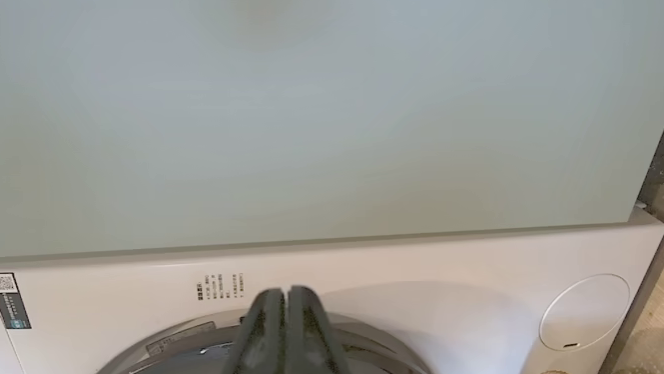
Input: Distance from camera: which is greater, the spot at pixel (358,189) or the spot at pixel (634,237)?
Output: That's the spot at pixel (634,237).
